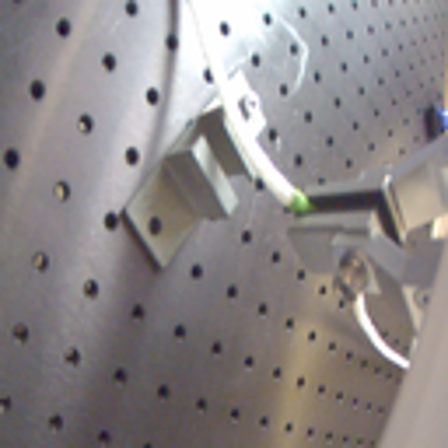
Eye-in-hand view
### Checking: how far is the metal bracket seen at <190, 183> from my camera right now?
16.9 centimetres.

